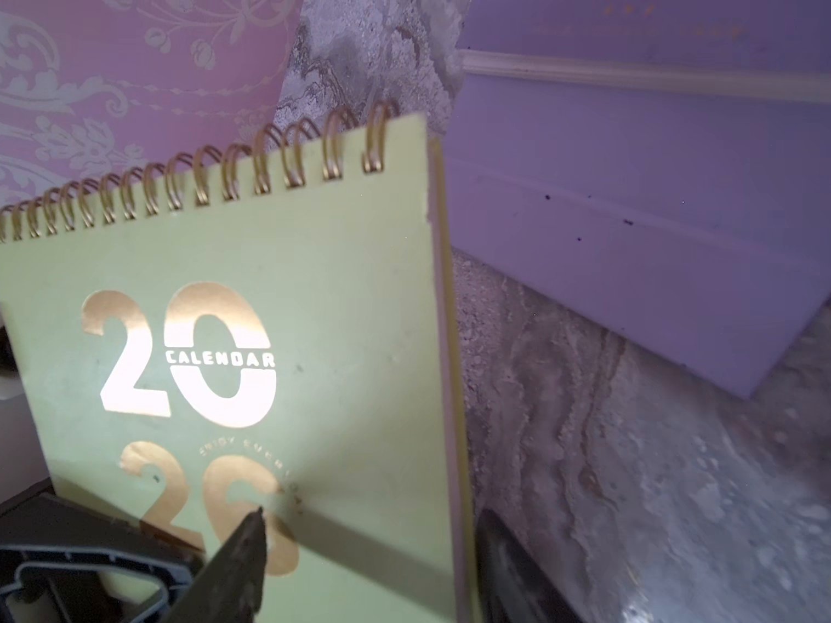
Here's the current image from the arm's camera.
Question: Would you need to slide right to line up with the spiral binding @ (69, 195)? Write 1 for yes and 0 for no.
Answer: 0

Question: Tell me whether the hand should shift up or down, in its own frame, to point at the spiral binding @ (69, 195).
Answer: Up.

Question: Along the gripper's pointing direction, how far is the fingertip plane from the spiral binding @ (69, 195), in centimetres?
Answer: Approximately 4.4 cm.

